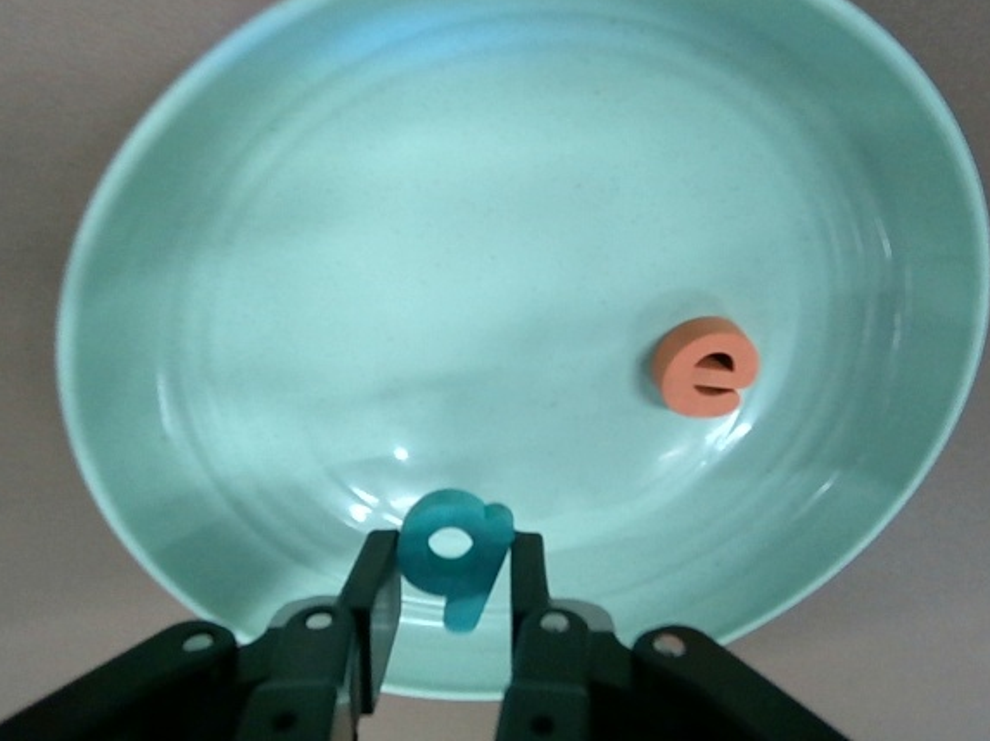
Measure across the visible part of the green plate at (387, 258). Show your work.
Physical size ~ 18.0 cm
Edge pixels: (66, 279), (989, 282)
Size in pixels = sqrt((989 - 66)**2 + (282 - 279)**2) = 923 px
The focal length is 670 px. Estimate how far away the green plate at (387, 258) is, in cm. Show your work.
Depth = focal length * physical size / size in pixels = 670 * 18.0 / 923 = 13.1 cm
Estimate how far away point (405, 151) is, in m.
0.13
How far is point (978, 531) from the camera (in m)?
0.22
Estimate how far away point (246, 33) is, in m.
0.10
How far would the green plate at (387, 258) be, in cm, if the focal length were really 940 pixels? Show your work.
Depth = focal length * physical size / size in pixels = 940 * 18.0 / 923 = 18.3 cm
